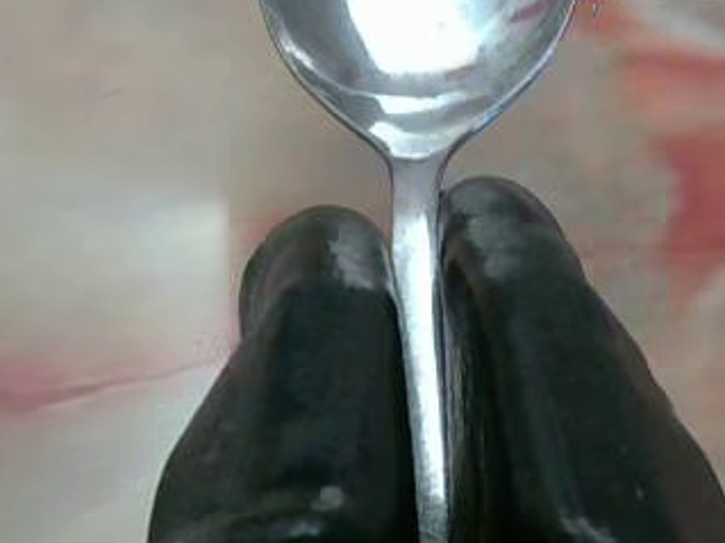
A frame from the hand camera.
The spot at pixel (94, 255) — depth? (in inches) 7.4 in
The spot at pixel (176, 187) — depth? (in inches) 8.0 in
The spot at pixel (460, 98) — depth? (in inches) 4.4 in
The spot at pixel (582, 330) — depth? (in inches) 2.7 in
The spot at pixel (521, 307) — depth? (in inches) 2.8 in
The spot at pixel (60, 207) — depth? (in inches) 7.7 in
